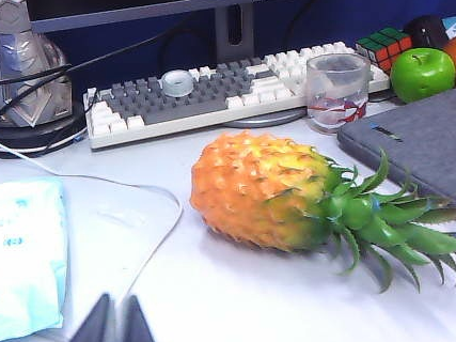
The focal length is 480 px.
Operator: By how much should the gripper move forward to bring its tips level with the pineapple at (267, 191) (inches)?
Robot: 9.7 in
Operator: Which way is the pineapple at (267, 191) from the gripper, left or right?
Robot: right
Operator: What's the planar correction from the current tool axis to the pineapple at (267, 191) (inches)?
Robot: 3.5 in to the right, 6.7 in down
